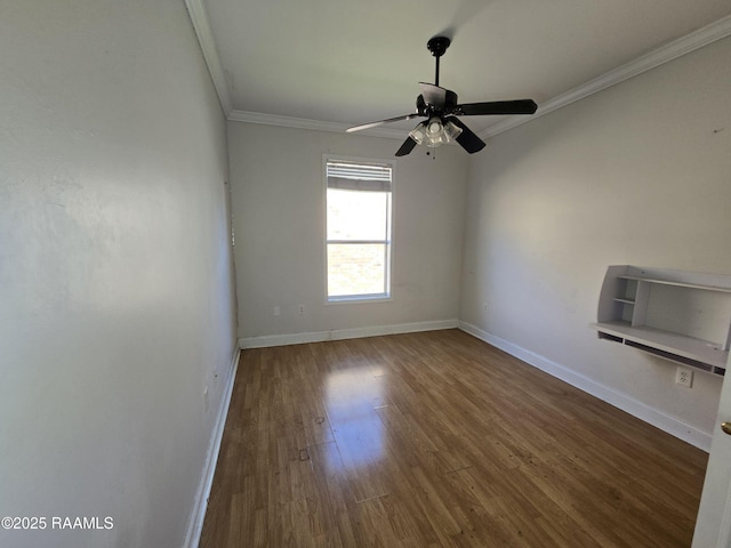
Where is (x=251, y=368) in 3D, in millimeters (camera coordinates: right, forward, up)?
(-1164, 3094, -965)

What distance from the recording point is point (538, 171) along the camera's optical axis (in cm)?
311

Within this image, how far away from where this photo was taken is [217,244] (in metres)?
2.44

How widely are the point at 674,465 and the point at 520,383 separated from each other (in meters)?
1.11

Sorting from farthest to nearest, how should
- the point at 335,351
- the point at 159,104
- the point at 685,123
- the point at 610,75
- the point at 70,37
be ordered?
the point at 335,351, the point at 610,75, the point at 685,123, the point at 159,104, the point at 70,37

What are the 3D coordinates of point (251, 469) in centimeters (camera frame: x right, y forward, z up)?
(-68, 179, -116)

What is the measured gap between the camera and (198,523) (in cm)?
142

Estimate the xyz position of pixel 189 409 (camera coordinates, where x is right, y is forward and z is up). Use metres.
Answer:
(-0.84, 1.43, -0.64)

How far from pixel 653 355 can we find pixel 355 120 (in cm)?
346

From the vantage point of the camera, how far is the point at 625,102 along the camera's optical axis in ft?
7.70

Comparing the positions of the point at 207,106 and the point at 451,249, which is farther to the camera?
the point at 451,249

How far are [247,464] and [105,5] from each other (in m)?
2.13

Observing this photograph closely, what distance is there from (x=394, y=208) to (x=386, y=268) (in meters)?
0.81

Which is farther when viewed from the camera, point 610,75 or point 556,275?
point 556,275

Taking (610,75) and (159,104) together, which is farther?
(610,75)

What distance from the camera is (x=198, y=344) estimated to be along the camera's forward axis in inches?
65.0

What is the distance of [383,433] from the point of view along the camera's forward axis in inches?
83.9

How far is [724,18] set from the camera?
176 centimetres

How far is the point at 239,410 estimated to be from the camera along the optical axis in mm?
2375

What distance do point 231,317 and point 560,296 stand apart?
3256 millimetres

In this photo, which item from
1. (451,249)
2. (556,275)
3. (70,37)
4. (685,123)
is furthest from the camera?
(451,249)

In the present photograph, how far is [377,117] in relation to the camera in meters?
3.34

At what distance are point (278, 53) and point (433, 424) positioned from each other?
9.66ft
